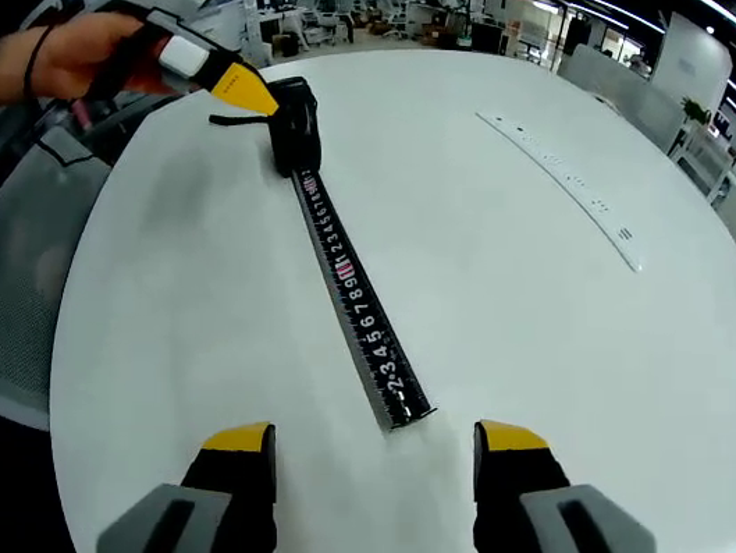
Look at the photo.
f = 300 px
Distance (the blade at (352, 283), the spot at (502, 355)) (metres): 0.106
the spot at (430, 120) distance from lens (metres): 0.336
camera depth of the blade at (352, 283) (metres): 0.183
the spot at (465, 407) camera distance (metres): 0.150
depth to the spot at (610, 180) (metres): 0.290
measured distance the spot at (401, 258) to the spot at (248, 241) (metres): 0.121
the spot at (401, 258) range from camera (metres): 0.209
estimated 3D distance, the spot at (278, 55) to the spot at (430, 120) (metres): 4.186
